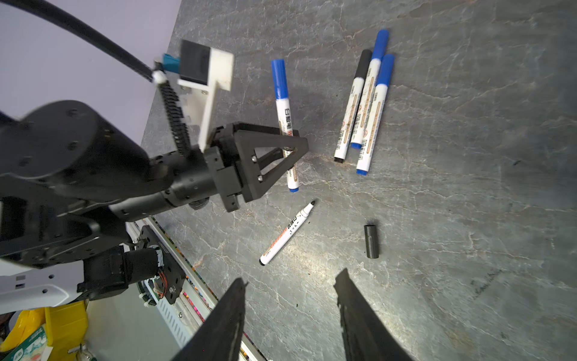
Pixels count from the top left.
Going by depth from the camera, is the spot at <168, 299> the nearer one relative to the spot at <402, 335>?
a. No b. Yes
a
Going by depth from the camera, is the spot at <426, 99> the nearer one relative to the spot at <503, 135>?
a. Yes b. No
b
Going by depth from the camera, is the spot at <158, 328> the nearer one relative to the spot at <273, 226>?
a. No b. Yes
a
